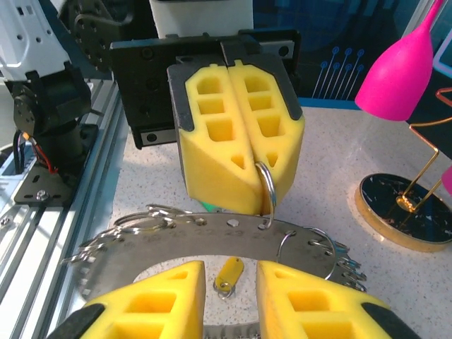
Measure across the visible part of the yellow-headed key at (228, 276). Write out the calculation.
Actual span ≈ 2.3 cm
Edges: (219, 272), (237, 280)
Span in the image = √((237 − 219)² + (280 − 272)²) = 20 px
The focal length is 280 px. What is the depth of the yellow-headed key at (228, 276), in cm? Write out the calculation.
Distance from the camera = focal length × actual span / span in the image = 280 × 2.3 / 20 = 32.2 cm
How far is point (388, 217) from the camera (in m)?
0.416
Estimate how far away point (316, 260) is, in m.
0.106
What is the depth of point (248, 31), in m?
0.148
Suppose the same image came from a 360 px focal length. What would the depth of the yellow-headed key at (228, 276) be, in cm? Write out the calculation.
Distance from the camera = focal length × actual span / span in the image = 360 × 2.3 / 20 = 41.4 cm
